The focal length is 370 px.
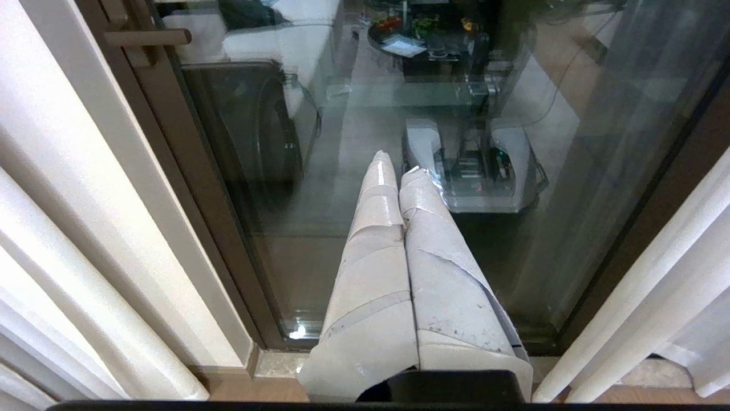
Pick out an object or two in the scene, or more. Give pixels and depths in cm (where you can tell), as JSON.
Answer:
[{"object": "glass", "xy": [285, 228]}, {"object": "stone threshold", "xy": [274, 366], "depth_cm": 112.4}]

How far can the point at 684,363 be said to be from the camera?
3.589 ft

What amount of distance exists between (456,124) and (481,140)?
0.058 m

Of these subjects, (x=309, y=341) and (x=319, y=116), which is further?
(x=309, y=341)

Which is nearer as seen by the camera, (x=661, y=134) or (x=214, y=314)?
(x=661, y=134)

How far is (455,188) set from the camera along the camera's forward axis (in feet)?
2.445

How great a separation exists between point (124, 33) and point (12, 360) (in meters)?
0.761

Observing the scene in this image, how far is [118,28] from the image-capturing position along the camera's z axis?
1.696ft

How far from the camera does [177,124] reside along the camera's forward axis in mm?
639

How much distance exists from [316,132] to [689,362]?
49.69 inches

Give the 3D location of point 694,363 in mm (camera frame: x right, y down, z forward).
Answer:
(956, 437, 1075)

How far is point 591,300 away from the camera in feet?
3.006

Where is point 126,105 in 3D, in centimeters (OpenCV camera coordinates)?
(-39.5, -17.8, 59.9)

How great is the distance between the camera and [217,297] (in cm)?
92.8

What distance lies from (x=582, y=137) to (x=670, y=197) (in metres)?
0.208

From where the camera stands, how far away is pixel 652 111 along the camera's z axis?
0.590 metres

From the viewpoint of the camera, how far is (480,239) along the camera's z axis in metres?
0.841

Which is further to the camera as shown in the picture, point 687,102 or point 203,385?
point 203,385
